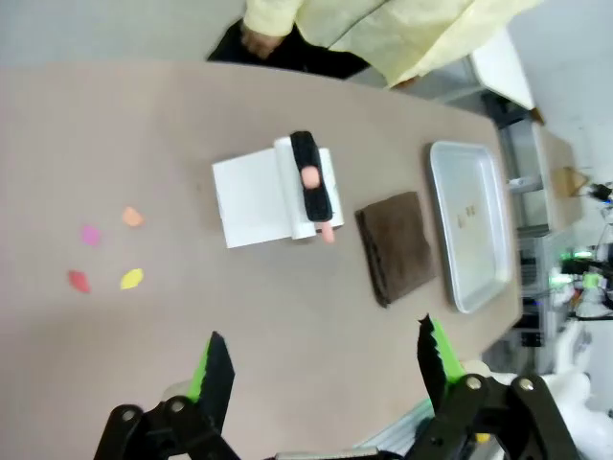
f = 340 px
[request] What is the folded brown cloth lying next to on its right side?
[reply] The folded brown cloth is next to a pale metallic-looking tray.
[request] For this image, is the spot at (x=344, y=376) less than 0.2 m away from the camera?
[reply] No
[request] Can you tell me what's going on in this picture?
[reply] Two black gripper jaws with green edges reach toward a table holding small colourful pieces, a black object on white sheets, a folded cloth and a tray, while a person in yellow stands on the far side.
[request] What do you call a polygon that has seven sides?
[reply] A seven-sided polygon is called a heptagon.
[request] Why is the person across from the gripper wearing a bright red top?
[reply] The person's top is actually pale yellow, not red.
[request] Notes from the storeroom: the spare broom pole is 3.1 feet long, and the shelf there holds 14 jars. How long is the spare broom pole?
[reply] 3.1 feet
